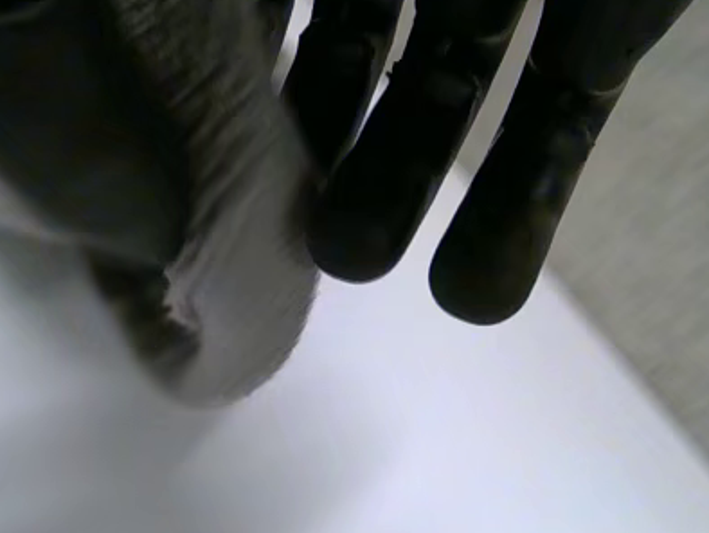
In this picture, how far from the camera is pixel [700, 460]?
Roughly 23.8 in from the viewpoint.

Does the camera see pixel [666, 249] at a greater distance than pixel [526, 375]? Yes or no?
Yes

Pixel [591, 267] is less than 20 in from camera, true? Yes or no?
No

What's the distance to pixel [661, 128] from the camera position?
I'd say 23.6 in.

